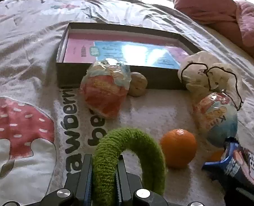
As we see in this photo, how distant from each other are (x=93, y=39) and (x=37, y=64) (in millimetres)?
163

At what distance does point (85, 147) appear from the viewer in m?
0.161

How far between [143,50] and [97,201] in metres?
0.333

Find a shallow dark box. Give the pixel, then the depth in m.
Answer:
(163, 77), 0.252 m

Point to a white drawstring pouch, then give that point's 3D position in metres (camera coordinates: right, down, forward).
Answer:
(206, 75), at (0.122, -0.042, 0.242)

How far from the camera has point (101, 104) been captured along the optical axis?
0.182m

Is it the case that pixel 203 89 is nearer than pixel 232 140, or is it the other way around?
pixel 232 140

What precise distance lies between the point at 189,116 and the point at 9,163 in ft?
0.718

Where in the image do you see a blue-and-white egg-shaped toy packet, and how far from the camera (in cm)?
(216, 118), 17.5 cm

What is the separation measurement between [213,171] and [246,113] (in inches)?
8.98

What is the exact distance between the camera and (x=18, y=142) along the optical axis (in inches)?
5.65

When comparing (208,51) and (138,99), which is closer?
(138,99)

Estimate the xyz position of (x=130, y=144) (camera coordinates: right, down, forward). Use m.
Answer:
(0.003, 0.029, 0.119)

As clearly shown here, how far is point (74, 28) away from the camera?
1.258 feet

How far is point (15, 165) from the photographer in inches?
4.99

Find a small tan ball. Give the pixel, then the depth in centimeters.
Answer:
(138, 88), 22.7 centimeters

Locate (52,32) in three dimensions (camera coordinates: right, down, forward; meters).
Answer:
(-0.175, -0.175, 0.368)

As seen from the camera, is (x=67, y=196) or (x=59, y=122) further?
(x=59, y=122)

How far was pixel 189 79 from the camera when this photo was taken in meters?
0.243

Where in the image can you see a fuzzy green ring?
(131, 169)

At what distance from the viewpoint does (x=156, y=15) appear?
68.2 cm

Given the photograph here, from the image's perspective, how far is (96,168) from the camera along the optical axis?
98mm
